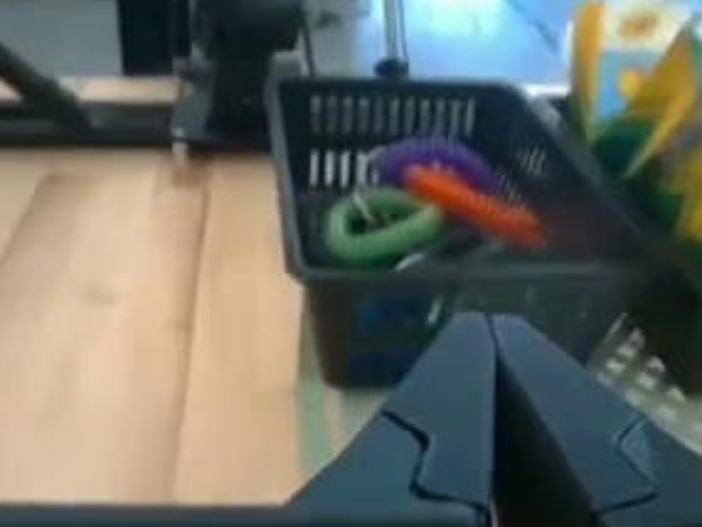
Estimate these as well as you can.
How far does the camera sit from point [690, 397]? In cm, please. Approximately 25.7 cm.
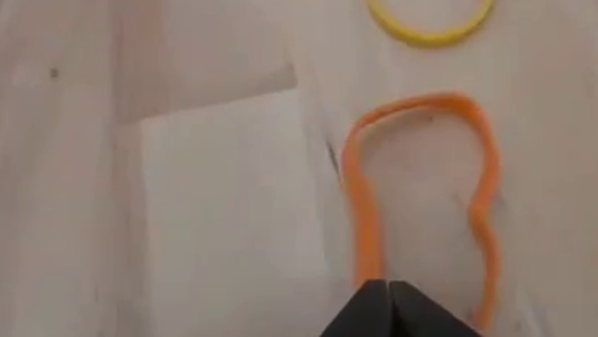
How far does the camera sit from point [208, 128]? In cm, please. Approximately 13.0 cm.
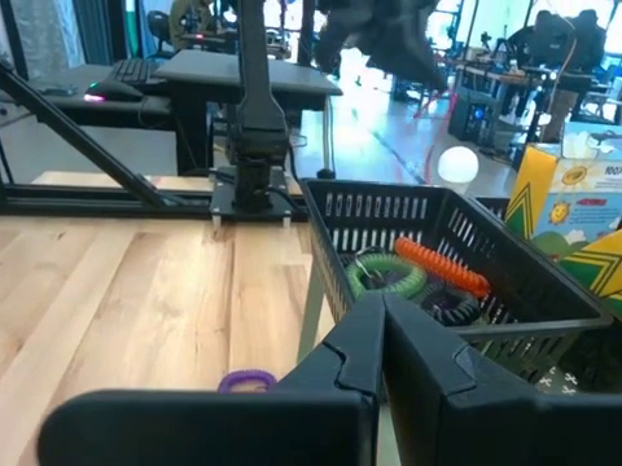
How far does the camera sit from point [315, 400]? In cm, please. Approximately 3.5 cm.
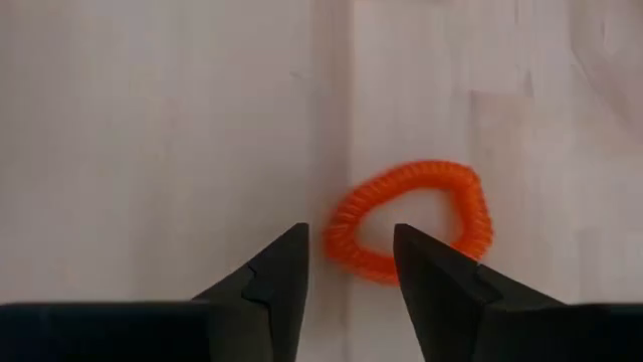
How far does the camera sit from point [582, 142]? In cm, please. Approximately 12.5 cm.
